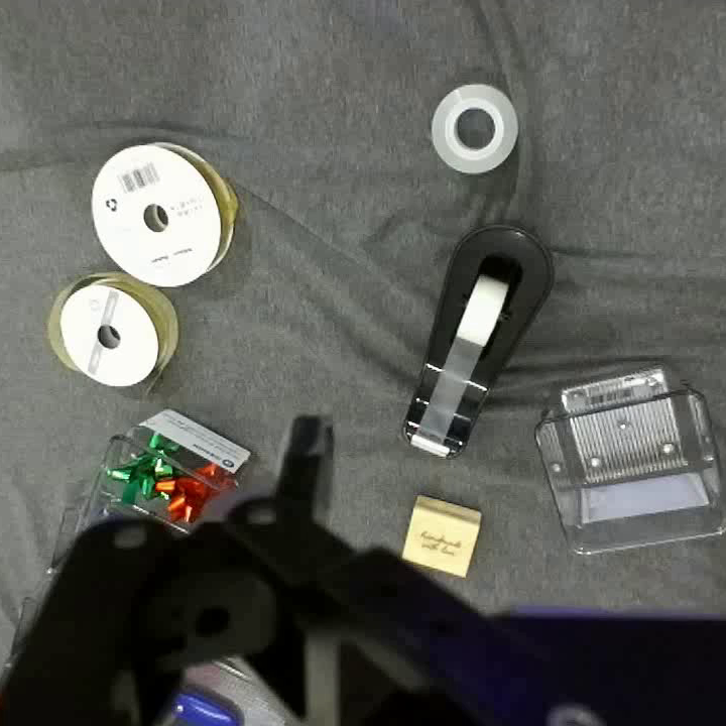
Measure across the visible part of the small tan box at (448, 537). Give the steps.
Physical span ~ 5.2 cm
Edge pixels: (409, 527), (474, 545)
Apparent span = sqrt((474 - 409)**2 + (545 - 527)**2) = 67 px
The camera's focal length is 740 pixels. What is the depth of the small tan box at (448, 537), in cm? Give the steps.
Depth = focal length * physical span / apparent span = 740 * 5.2 / 67 = 57.4 cm
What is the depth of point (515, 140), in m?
0.476
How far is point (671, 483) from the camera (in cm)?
51.9
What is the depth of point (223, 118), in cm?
51.2
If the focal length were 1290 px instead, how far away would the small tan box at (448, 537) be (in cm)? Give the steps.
Depth = focal length * physical span / apparent span = 1290 * 5.2 / 67 = 100.1 cm
